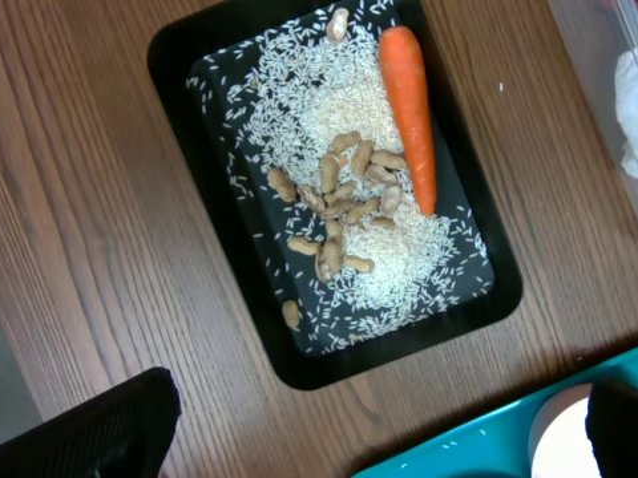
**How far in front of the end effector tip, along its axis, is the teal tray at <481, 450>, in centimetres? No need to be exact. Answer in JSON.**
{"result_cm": 17}

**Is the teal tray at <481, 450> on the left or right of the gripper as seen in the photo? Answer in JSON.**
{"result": "right"}

